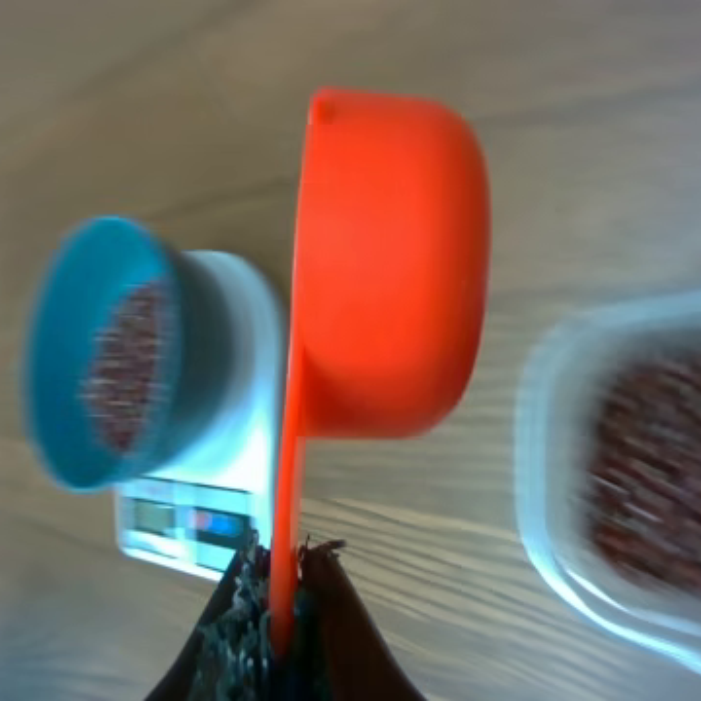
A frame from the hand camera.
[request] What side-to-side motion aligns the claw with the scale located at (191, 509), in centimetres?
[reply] Left by 7.6 cm
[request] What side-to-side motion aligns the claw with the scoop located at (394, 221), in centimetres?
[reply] Right by 1.4 cm
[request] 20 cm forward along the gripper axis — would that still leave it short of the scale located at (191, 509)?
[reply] Yes
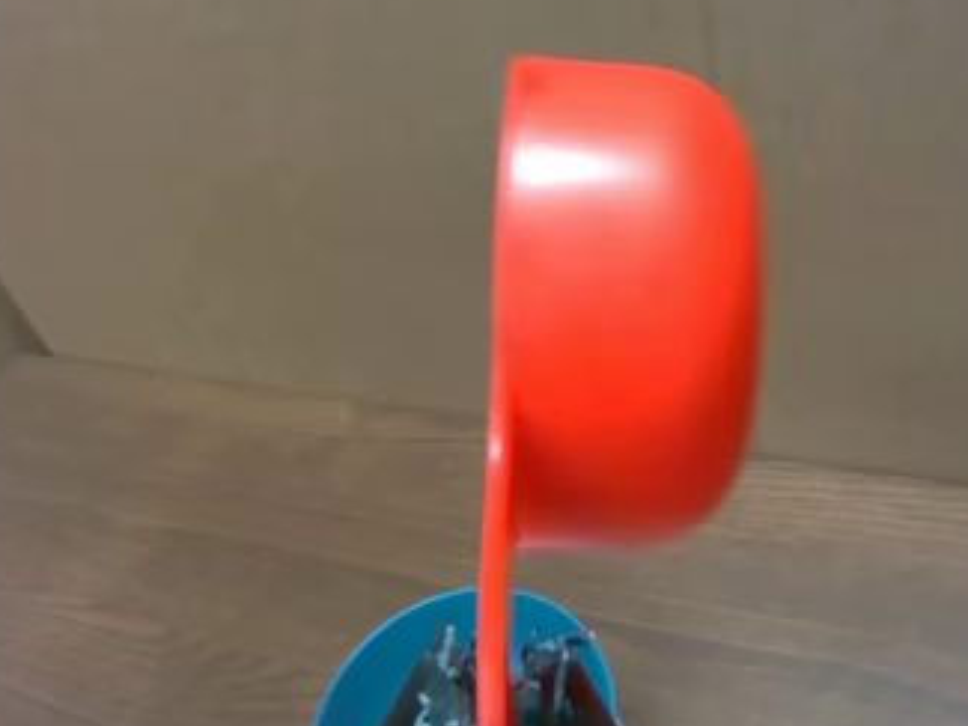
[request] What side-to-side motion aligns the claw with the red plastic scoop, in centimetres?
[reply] Right by 1.0 cm
